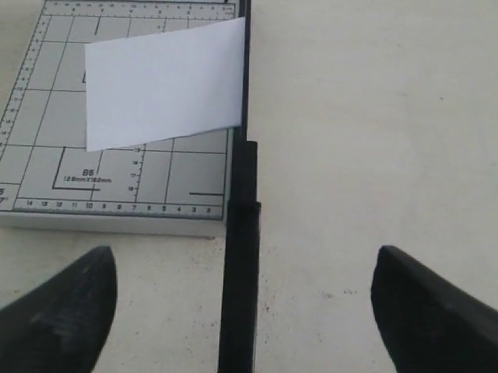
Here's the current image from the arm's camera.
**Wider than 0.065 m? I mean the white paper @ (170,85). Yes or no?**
yes

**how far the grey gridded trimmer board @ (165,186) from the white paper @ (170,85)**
around 0.089 m

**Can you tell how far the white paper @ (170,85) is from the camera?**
around 0.304 m

